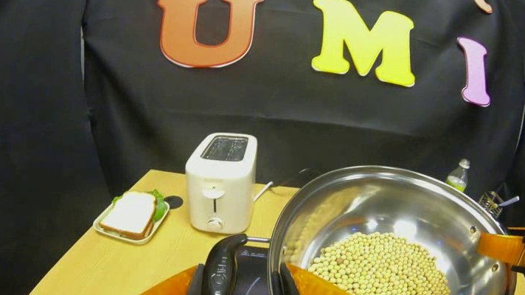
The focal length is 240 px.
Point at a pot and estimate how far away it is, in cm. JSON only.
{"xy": [367, 200], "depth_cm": 21.6}
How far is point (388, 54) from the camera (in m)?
0.53
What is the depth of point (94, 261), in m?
0.32
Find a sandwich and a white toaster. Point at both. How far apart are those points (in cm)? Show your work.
Sandwich: pixel (128, 220), depth ≈ 39.4 cm
White toaster: pixel (220, 164), depth ≈ 39.4 cm
Gap in the image plane ≈ 21.4 cm
Depth gap = 39.4 − 39.4 = 0.0 cm
Straight-line distance = √(gap in the image plane² + depth gap²) = √(21.4² + 0.0²) = 21.4 cm
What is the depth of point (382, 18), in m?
0.47
